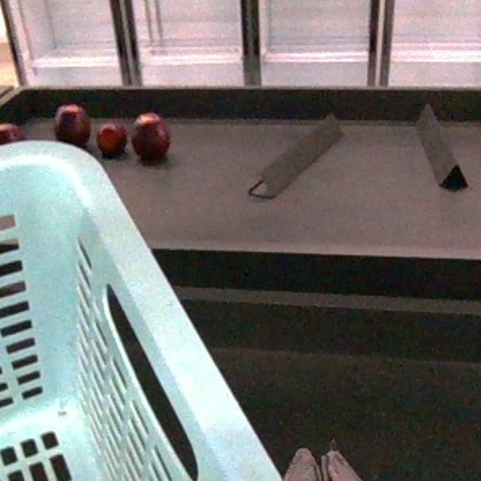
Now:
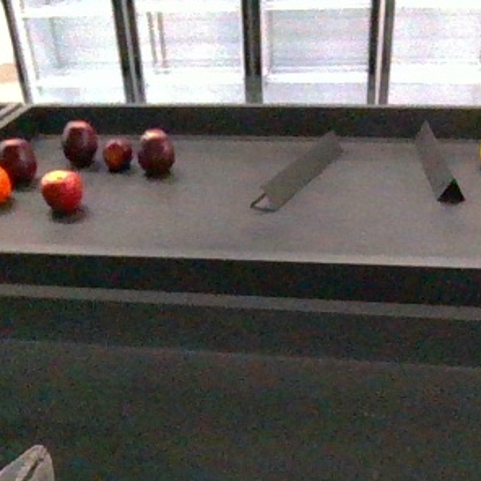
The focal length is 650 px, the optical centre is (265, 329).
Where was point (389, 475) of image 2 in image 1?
[389, 478]
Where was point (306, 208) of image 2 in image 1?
[304, 195]
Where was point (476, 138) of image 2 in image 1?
[480, 121]
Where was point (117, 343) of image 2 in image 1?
hidden
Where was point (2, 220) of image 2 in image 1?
out of view
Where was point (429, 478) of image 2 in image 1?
out of view
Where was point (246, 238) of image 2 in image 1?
[243, 226]
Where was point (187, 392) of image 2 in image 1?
hidden
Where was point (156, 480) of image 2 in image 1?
out of view
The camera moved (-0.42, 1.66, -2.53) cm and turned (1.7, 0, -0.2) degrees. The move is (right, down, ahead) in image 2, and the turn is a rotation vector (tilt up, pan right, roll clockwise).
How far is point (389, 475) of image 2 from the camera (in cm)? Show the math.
Same point in image 1: (389, 478)
Lens distortion: small
Without the rotation = (389, 478) rotated by (-1.7, 0, 0.2) degrees = (389, 499)
Shift in y = 499 - 475 = 24 px
Pixels from centre = 499 - 329 = 170 px
Depth = (focal length * move down - pixels from centre * move ahead) / shift = (650 * 1.66 - 170 * (-2.53)) / 24 = (1079 - (-430.1)) / 24 = 1509.1 / 24 = 62.9 cm
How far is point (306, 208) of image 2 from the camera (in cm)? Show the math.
Same point in image 1: (304, 195)
Lens distortion: small
Without the rotation = (304, 195) rotated by (-1.7, 0, 0.2) degrees = (304, 215)
Shift in y = 215 - 208 = 7 px, too small to triangulate
Depth: about 117.6 cm
